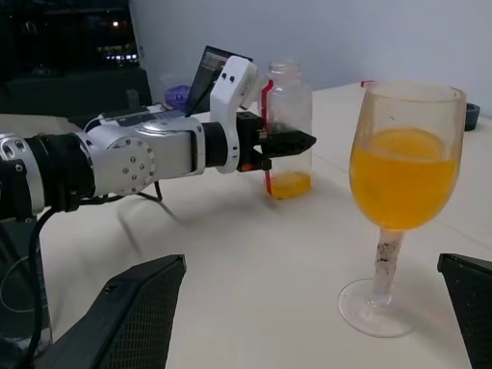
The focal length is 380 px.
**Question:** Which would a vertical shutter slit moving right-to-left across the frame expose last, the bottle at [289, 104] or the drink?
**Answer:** the bottle

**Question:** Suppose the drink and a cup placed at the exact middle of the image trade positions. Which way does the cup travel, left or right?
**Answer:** right

